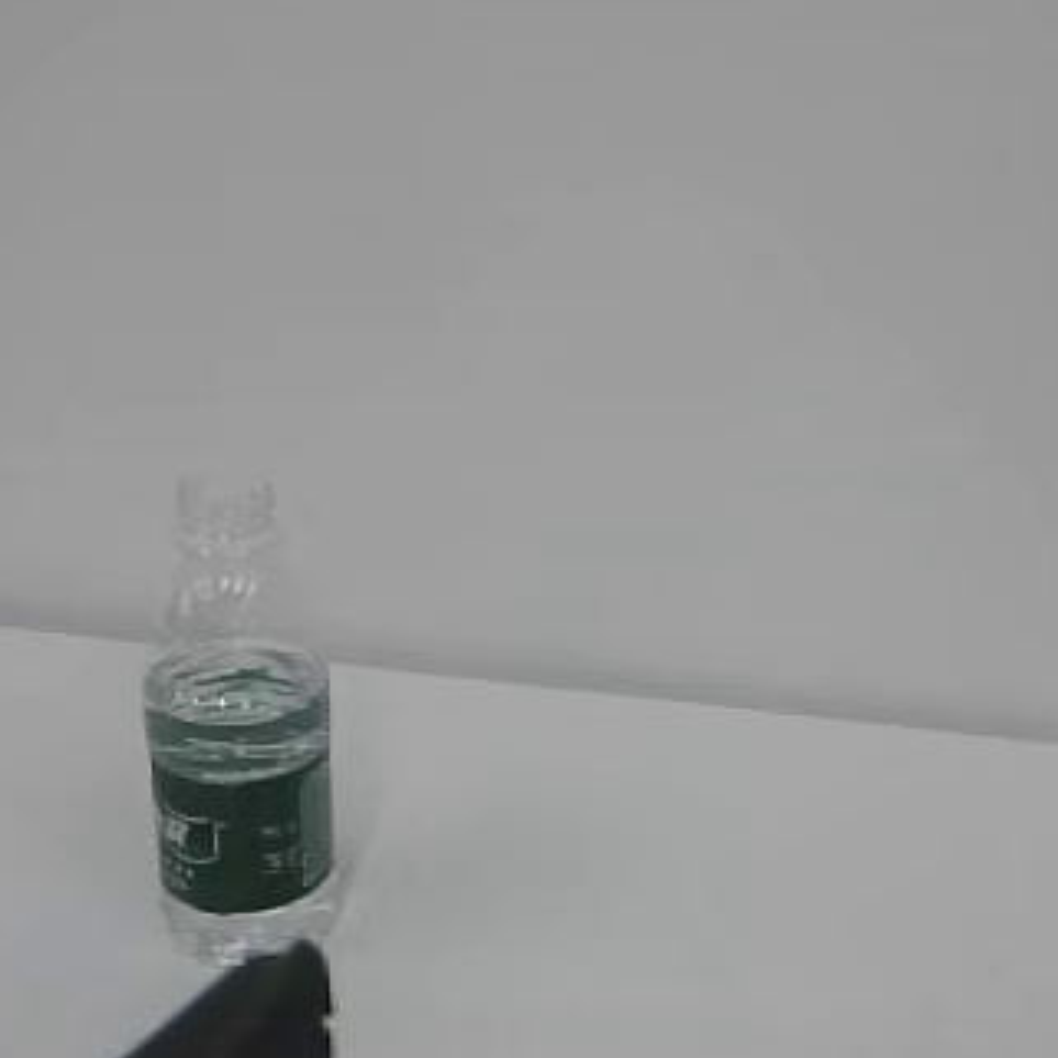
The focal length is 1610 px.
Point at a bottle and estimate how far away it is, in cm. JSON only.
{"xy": [235, 680], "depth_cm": 52.9}
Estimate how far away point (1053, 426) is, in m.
0.708
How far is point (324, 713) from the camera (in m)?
0.556
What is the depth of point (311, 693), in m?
0.547
